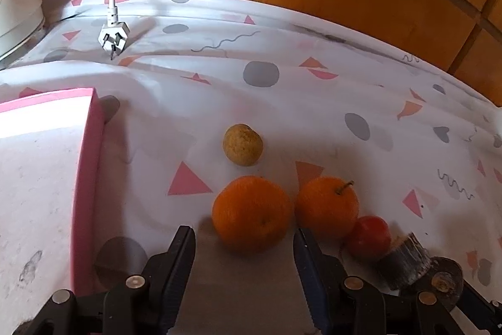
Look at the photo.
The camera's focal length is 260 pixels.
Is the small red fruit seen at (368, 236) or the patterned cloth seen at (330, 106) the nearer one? The small red fruit.
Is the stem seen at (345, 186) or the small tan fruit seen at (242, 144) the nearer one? The stem.
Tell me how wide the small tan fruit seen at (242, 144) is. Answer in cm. 2.7 cm.
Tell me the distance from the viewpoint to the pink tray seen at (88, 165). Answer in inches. 4.9 in.
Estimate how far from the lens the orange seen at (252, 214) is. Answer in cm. 12.0 cm.
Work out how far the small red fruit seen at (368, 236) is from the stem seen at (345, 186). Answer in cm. 3.5 cm.
